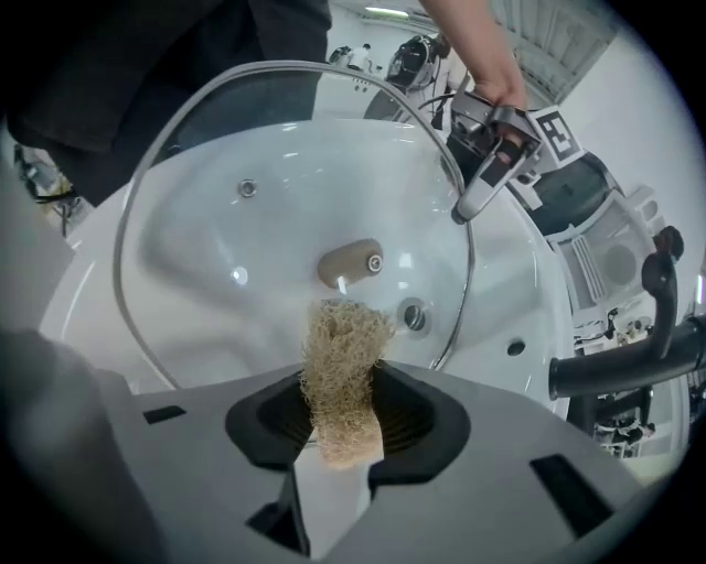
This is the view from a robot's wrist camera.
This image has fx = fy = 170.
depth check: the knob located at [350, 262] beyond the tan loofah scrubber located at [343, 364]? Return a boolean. True
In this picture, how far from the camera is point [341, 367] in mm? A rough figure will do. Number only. 82
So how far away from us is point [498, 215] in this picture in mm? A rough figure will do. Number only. 234
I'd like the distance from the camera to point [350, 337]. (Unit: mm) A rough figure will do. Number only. 86
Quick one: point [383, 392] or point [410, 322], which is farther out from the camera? point [410, 322]
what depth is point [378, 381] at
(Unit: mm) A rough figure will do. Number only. 85
